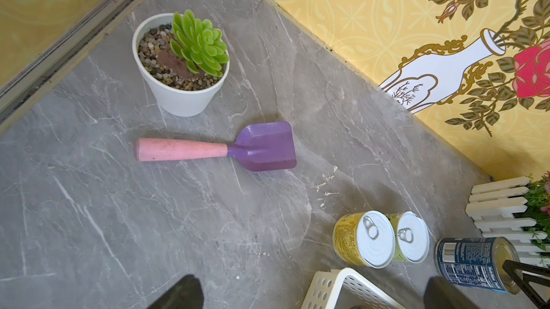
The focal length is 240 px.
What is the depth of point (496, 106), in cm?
51.8
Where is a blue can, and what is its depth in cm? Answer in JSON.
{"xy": [468, 259], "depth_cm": 43.3}
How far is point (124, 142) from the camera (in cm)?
28.1
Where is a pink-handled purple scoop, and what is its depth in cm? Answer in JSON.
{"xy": [262, 149], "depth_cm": 35.0}
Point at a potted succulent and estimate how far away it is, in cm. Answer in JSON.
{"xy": [179, 48], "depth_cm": 23.5}
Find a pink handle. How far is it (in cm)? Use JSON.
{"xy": [151, 149], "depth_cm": 26.5}
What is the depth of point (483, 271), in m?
0.407
